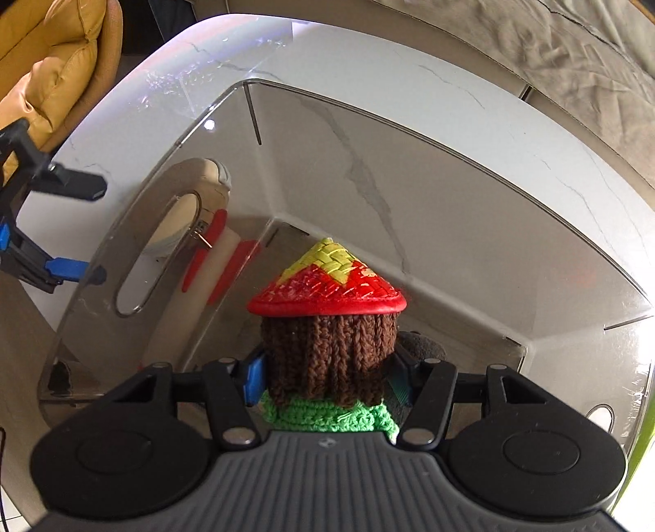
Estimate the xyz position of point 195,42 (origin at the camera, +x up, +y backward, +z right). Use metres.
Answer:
(0.411, -0.377, -0.232)

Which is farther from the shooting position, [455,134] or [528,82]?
[528,82]

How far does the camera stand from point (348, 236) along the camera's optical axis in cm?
25.1

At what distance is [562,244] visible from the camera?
0.407 feet

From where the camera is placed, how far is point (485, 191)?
0.130 metres

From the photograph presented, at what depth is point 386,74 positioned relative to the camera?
13.44 inches

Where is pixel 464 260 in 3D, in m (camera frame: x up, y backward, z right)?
(0.011, -0.194, 0.093)

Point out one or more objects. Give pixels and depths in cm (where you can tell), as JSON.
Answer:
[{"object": "dark plush toy", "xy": [422, 346]}, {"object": "crocheted doll", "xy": [328, 352], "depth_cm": 10.1}, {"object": "open clear plastic bin", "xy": [423, 198]}, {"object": "yellow leather armchair", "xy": [53, 61]}]

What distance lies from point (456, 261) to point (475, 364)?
102mm

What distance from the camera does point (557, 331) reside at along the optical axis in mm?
196

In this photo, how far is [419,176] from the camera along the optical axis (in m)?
0.147

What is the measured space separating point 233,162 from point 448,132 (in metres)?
0.263

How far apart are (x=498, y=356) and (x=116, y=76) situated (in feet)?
2.696

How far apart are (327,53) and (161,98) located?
24.7 cm

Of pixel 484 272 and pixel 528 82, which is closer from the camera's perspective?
pixel 484 272

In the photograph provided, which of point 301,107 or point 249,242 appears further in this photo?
point 249,242

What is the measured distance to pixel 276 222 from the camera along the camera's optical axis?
0.270m

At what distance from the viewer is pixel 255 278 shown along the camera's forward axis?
0.255m
